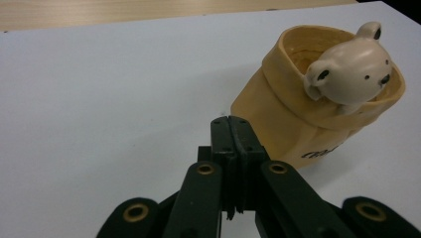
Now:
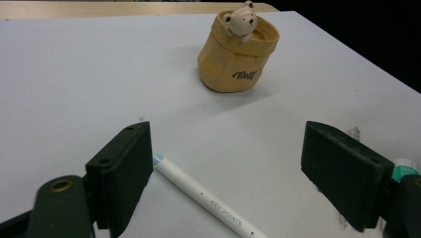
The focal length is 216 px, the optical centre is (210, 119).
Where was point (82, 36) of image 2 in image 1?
[108, 52]
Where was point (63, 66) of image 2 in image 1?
[75, 107]
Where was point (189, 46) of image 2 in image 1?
[250, 65]
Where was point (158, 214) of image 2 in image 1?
out of view
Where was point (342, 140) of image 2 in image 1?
on the gripper
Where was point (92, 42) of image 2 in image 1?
[120, 62]
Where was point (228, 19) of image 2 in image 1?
moved
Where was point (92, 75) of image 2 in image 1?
[116, 123]
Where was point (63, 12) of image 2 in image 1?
[88, 13]
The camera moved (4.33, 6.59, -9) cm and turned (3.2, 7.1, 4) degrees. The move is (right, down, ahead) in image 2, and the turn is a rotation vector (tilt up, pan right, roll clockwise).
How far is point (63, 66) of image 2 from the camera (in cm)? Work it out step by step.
In image 1: (75, 107)
Lens distortion: small
With the camera's turn undone = (75, 107) rotated by (-3.2, -7.1, -4) degrees = (34, 130)
Shift in y = 130 - 66 = 64 px
Pixels from centre = 130 - 119 = 11 px
Depth = (focal length * move down - pixels from centre * move ahead) / shift = (216 * 6.59 - 11 * (-9)) / 64 = (1423.44 - (-99)) / 64 = 1522.44 / 64 = 23.8 cm
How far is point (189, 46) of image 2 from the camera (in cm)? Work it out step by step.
In image 1: (250, 65)
Lens distortion: small
With the camera's turn undone = (250, 65) rotated by (-3.2, -7.1, -4) degrees = (219, 77)
Shift in y = 77 - 46 = 31 px
Pixels from centre = 77 - 119 = -42 px
Depth = (focal length * move down - pixels from centre * move ahead) / shift = (216 * 6.59 - (-42) * (-9)) / 31 = (1423.44 - 378) / 31 = 1045.44 / 31 = 33.7 cm
